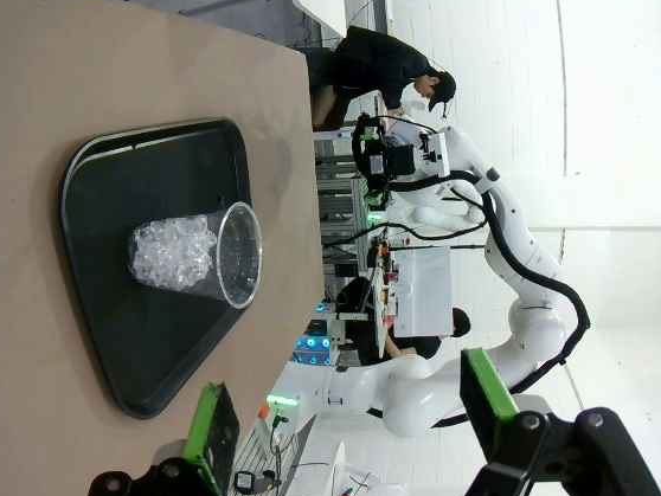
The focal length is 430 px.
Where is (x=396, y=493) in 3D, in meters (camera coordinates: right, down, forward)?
(0.212, 0.799, 1.227)

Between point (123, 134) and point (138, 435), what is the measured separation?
0.292 m

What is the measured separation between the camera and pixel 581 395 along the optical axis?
3.093 m

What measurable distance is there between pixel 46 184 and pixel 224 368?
0.367 m

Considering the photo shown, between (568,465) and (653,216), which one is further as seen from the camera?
(653,216)

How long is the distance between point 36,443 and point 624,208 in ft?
14.481

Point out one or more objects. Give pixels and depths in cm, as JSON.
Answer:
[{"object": "iced cup", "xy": [194, 255], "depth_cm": 34.8}]

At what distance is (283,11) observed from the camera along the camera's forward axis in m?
3.049

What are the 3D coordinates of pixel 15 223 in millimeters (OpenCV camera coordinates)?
(-223, -19, 246)

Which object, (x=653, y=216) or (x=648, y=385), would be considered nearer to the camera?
(x=648, y=385)

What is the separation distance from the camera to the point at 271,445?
941 mm

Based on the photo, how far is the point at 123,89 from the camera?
1.140 feet

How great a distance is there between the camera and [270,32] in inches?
110.72

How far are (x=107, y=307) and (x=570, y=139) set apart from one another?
4030mm

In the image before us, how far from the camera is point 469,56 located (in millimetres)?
3501

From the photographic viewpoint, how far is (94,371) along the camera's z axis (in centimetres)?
32.3

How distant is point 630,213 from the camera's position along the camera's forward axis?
133.68 inches

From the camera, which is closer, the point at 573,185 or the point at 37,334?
the point at 37,334
